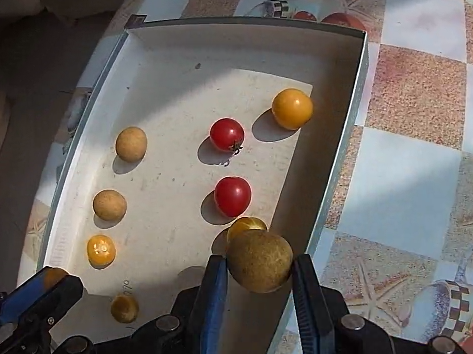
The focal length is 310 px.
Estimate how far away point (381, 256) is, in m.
0.162
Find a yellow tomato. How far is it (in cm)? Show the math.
Pixel: (291, 107)
Endpoints: (277, 94), (305, 122)
Size in the image = √((305 − 277)² + (122 − 94)²) = 40 px
Physical size ≈ 2.4 cm
Distance = focal length × physical size ÷ size in the image = 310 × 2.4 ÷ 40 = 18.6 cm
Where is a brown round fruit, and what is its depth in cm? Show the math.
Pixel: (258, 255)
Endpoints: (227, 254), (290, 268)
Size in the image = √((290 − 227)² + (268 − 254)²) = 65 px
Physical size ≈ 2.5 cm
Distance = focal length × physical size ÷ size in the image = 310 × 2.5 ÷ 65 = 11.9 cm
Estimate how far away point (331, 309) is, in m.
0.084
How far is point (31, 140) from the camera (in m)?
1.344
